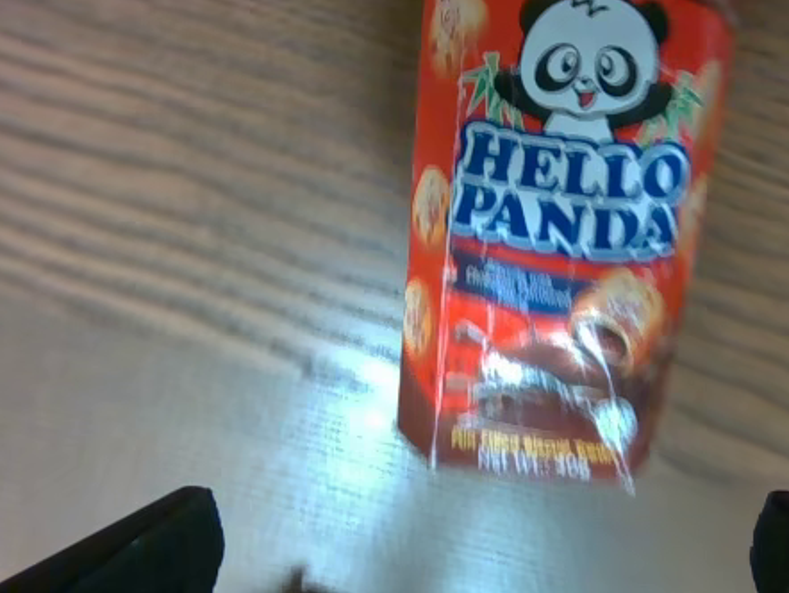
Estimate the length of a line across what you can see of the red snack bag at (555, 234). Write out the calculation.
Actual span ~ 6.9 cm
Opposite edges: (413, 225), (693, 243)
Span in pixels = sqrt((693 - 413)**2 + (243 - 225)**2) = 281 px
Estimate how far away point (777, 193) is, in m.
0.177
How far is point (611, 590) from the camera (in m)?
0.220
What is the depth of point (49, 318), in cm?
18.9
